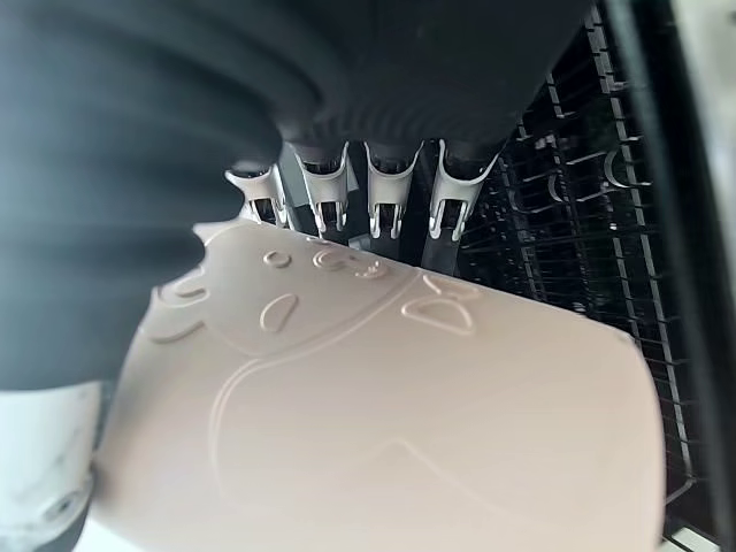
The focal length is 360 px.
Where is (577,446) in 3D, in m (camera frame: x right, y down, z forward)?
(0.049, 0.032, 0.078)

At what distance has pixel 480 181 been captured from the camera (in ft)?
0.436

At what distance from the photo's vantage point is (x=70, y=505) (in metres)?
0.054

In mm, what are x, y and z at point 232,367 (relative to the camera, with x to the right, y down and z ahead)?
(-30, 18, 90)

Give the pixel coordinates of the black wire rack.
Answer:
[552,196]

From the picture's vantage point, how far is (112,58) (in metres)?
0.037

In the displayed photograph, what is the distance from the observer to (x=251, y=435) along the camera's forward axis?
0.078 metres

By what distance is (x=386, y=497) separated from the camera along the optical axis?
0.073 metres

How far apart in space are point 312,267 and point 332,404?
4.4cm

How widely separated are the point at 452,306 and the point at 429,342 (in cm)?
1.3

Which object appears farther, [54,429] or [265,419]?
[265,419]

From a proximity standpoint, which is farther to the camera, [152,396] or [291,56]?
[152,396]

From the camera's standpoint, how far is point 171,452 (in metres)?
0.066

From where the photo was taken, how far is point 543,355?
0.283 feet

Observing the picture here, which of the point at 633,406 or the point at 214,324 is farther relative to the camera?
the point at 214,324

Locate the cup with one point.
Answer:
(380,392)

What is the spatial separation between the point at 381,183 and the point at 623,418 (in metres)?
0.105

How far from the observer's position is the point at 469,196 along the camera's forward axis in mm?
138

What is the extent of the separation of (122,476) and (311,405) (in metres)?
0.039
